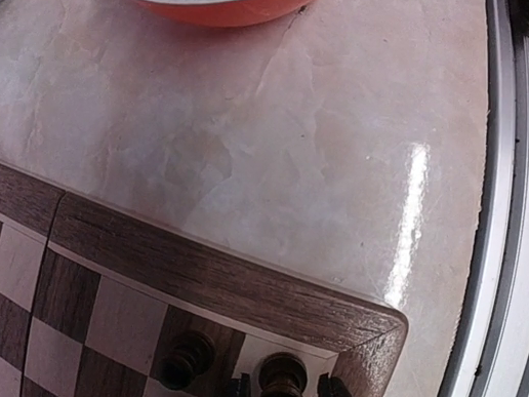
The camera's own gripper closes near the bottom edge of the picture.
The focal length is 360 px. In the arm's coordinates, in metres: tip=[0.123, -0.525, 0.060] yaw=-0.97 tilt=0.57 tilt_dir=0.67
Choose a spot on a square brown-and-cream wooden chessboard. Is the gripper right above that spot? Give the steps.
Square brown-and-cream wooden chessboard: pixel (74, 293)
Going straight down, the gripper lands at: (283, 392)
Error right in the picture ≈ -0.083 m
Error up in the picture ≈ 0.024 m
Picture right, in the arm's axes = (cos(yaw), sin(yaw)) = (cos(-0.97), sin(-0.97)) = (0.565, -0.825)
Picture up, in the arm's axes = (-sin(yaw), cos(yaw)) = (0.825, 0.565)
Move = error right · picture right + error up · picture up = -0.083 · (0.565, -0.825) + 0.024 · (0.825, 0.565) = (-0.027, 0.082) m
New position = tip + move = (0.123, -0.525) + (-0.027, 0.082) = (0.096, -0.443) m
Distance to move = √((-0.027)² + 0.082²) = 0.086 m
Lined up (within 0.02 m)? 0.086 ≥ 0.02, so no
